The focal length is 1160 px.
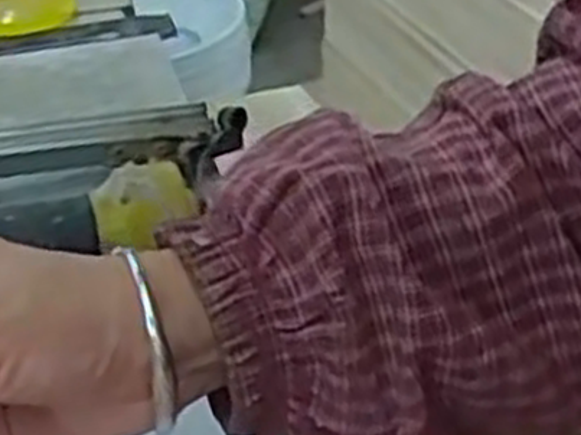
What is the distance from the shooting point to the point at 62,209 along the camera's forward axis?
522 mm

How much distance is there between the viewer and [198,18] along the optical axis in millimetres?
1532

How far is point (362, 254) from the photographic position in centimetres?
32.8

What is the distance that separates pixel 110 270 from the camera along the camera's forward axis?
13.34 inches

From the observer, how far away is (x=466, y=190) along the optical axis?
1.104 feet

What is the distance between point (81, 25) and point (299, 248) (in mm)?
516

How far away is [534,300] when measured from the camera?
1.151 feet

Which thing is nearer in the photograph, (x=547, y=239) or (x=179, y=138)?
(x=547, y=239)

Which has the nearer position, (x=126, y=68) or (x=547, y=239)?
(x=547, y=239)

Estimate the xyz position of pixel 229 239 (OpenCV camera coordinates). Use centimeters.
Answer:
(-1.8, 0.7, 33.7)

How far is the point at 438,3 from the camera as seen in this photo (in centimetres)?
68.2

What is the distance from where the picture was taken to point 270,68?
2.120 meters

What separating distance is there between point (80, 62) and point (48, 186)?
0.150 m

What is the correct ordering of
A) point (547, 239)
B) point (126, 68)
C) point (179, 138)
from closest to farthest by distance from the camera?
point (547, 239)
point (179, 138)
point (126, 68)

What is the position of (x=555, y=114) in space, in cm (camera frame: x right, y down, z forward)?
(7.7, -3.0, 34.7)

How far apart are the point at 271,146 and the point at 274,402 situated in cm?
7.7

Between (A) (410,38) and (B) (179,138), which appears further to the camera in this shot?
(A) (410,38)

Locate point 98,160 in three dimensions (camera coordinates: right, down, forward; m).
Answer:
(-0.101, -0.030, 0.607)

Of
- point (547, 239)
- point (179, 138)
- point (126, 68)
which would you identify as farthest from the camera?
point (126, 68)

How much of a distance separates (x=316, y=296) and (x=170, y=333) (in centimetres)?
4.4

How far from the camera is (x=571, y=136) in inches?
13.57

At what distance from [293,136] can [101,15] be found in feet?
1.635

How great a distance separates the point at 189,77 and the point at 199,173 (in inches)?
34.47
